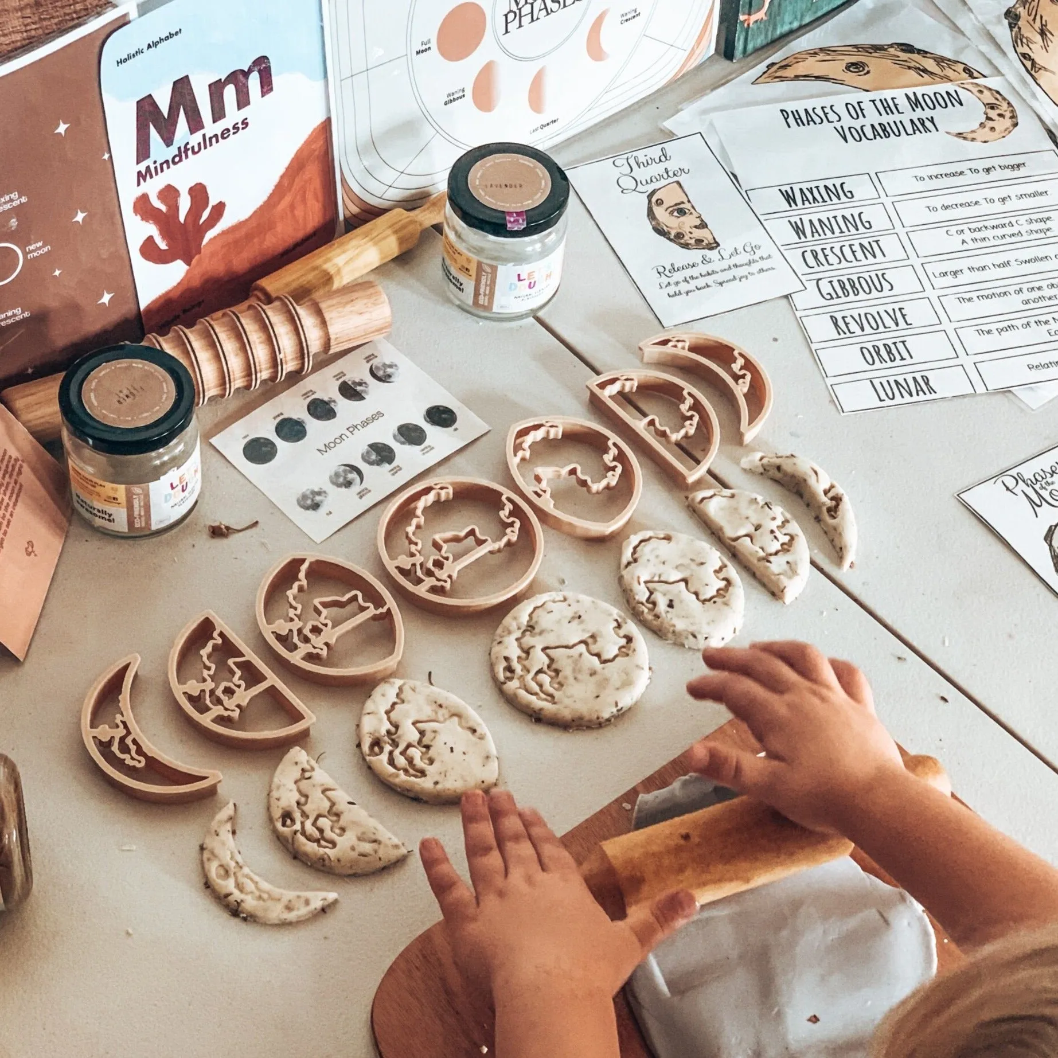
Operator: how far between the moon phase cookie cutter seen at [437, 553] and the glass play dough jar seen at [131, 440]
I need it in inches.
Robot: 6.9 inches.
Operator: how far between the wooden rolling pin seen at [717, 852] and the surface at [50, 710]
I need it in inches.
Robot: 12.8 inches.
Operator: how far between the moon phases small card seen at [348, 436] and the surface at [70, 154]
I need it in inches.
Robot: 8.2 inches.
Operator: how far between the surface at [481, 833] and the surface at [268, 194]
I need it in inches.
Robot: 15.3 inches.
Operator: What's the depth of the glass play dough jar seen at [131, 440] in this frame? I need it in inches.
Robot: 36.7 inches.
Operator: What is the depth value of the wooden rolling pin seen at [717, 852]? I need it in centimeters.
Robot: 88.9 centimeters.
